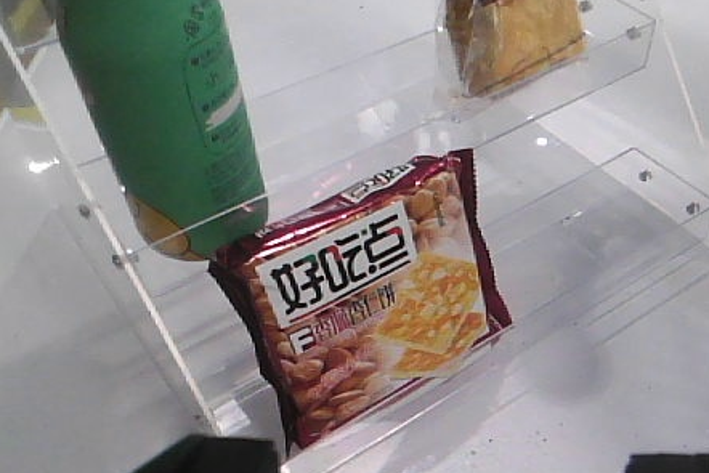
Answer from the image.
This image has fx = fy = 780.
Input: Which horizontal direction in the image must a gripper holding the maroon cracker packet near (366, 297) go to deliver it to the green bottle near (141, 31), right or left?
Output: Left
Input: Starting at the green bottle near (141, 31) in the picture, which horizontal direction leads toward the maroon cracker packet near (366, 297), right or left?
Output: Right
